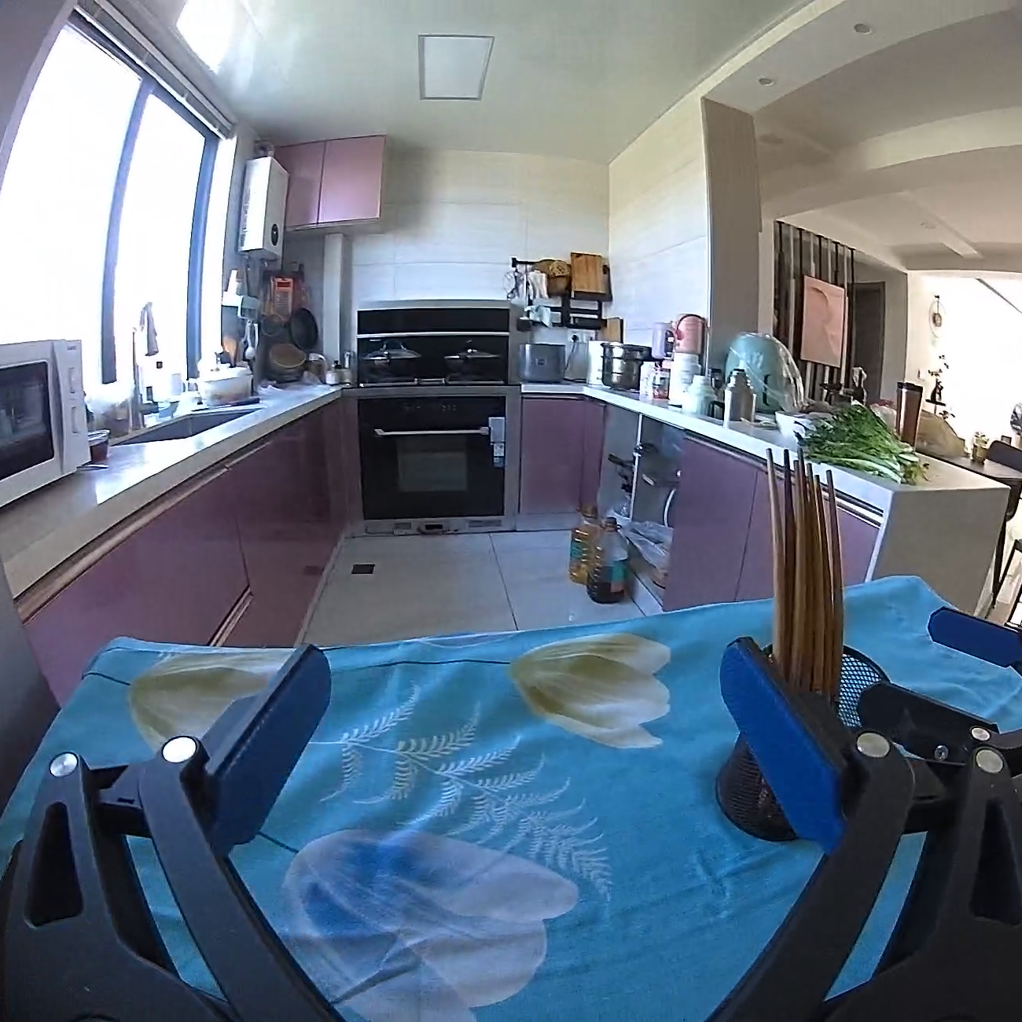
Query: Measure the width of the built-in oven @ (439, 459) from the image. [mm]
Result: Just about 807 millimetres.
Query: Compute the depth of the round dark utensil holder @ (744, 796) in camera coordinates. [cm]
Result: 22.8 centimetres from the camera.
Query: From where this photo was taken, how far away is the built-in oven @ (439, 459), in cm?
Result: The camera is 244.6 centimetres from the built-in oven @ (439, 459).
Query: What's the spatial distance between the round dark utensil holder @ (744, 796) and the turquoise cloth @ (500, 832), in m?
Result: Best guess: 0.145 metres.
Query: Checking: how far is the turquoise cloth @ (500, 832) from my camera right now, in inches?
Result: Estimated at 9.1 inches.
